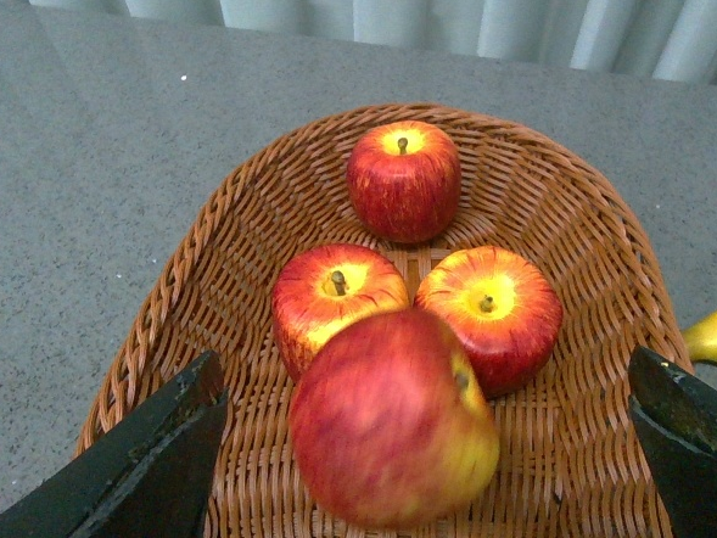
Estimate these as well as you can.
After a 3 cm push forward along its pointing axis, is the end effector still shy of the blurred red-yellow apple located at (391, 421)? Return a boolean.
False

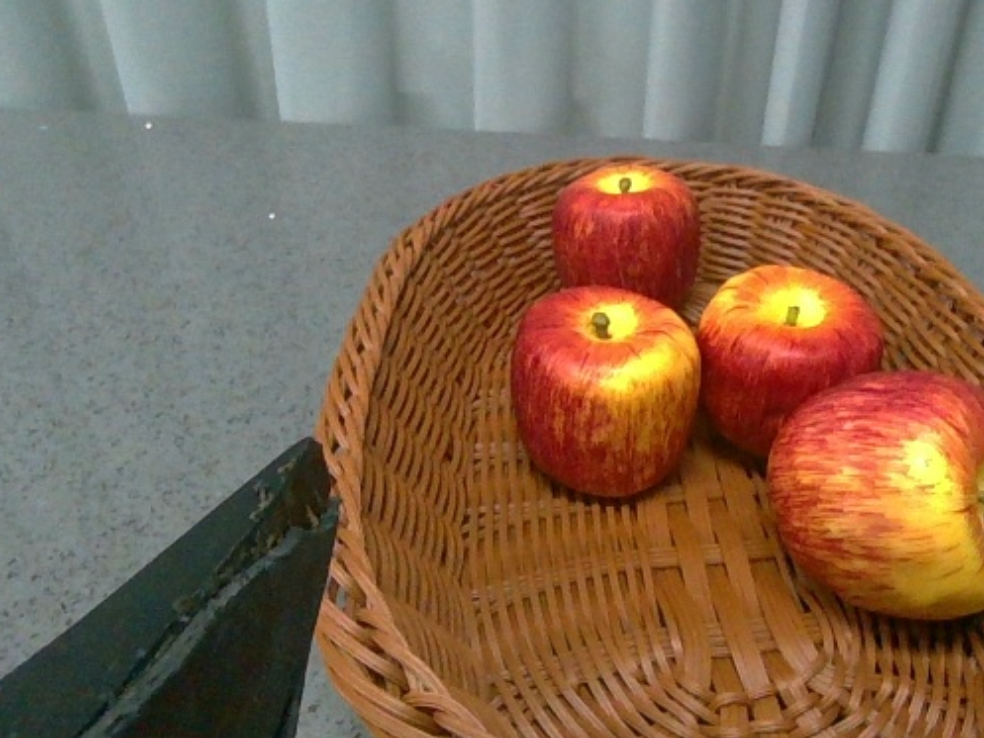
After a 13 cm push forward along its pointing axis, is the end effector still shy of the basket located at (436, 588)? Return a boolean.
False

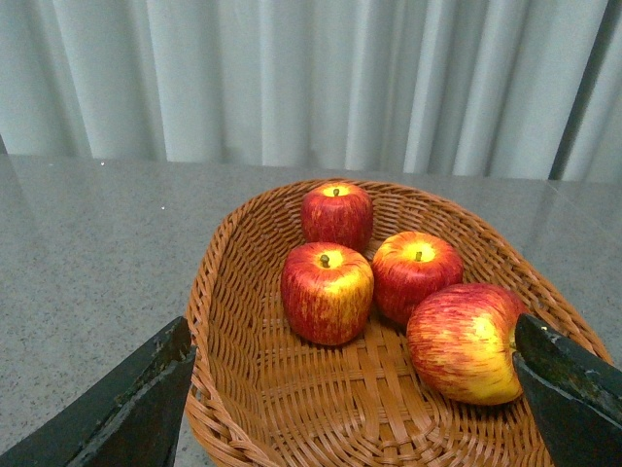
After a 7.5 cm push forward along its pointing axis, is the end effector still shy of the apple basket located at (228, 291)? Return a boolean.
True

